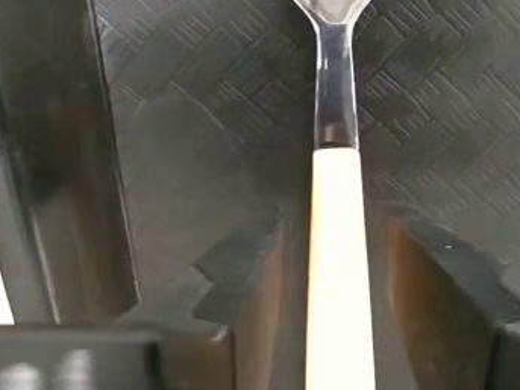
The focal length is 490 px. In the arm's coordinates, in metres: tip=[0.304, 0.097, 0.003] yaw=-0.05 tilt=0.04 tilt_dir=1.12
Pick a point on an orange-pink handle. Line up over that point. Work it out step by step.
Orange-pink handle: pixel (335, 258)
Going straight down, the gripper lands at: (338, 226)
Gap right in the image ≈ -0.002 m
Gap up in the image ≈ -0.001 m
Image right, in the arm's axes = (cos(yaw), sin(yaw)) = (cos(-0.05), sin(-0.05)) = (0.999, -0.050)
Image up, in the arm's axes = (-sin(yaw), cos(yaw)) = (0.050, 0.999)
Move = gap right * image right + gap up * image up = -0.002 * (0.999, -0.050) + (-0.001) * (0.050, 0.999) = (-0.002, -0.001) m
New position = tip + move = (0.304, 0.097) + (-0.002, -0.001) = (0.302, 0.096) m
Distance to move = sqrt((-0.002)^2 + (-0.001)^2) = 0.002 m
Lined up already (within 0.02 m)? 0.002 < 0.02, so yes
